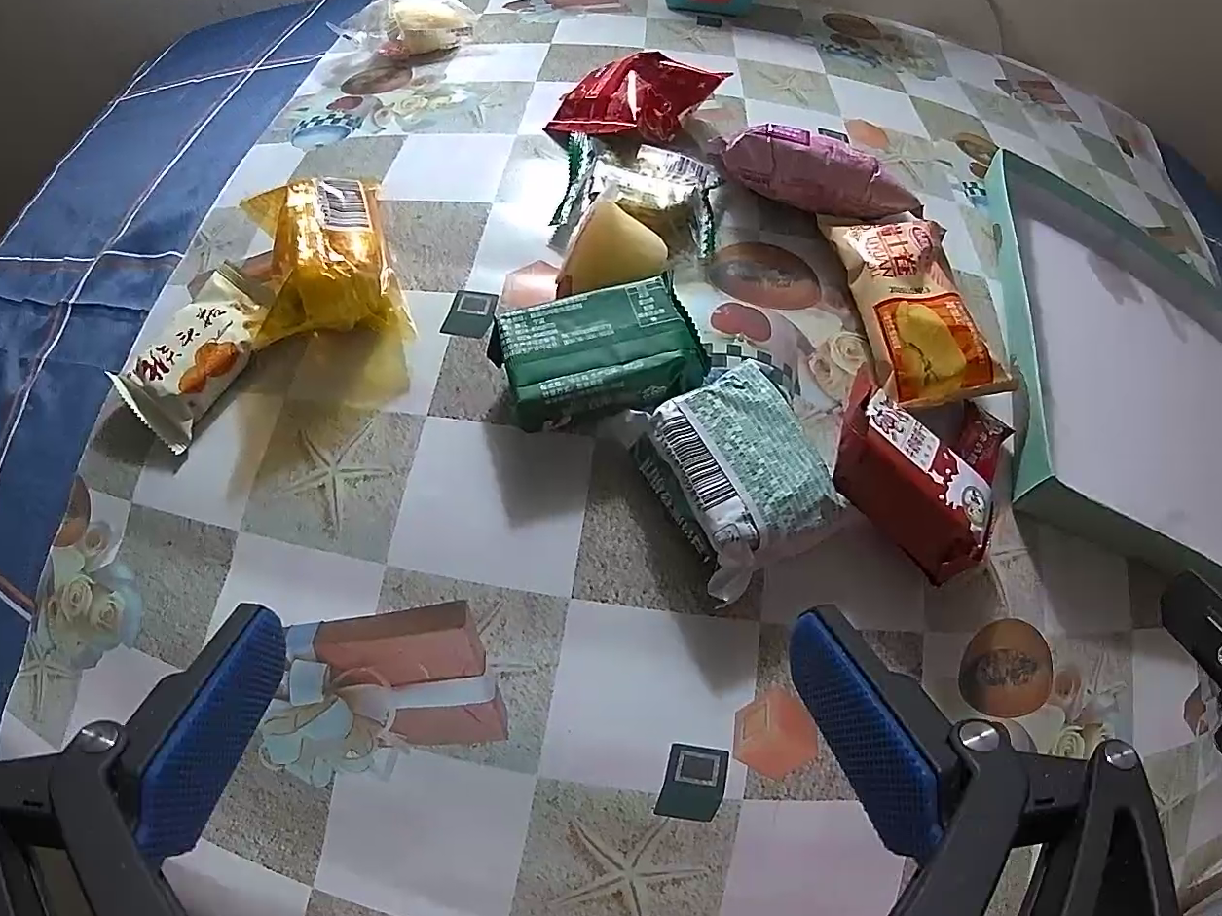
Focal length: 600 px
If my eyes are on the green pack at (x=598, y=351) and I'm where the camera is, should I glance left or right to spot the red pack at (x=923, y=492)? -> right
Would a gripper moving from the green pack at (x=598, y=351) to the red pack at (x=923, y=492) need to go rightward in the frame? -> yes
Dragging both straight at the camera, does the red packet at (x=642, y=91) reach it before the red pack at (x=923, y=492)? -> no
